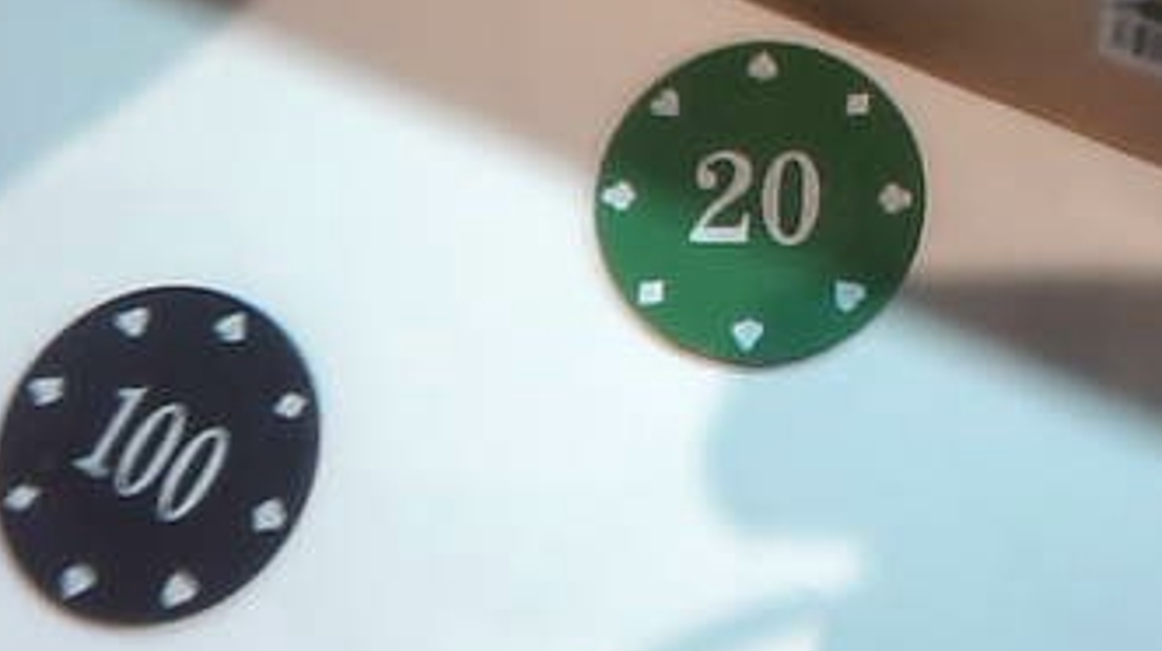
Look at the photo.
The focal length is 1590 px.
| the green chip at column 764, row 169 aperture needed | 3.8 cm. |
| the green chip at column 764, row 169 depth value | 18.5 cm. |
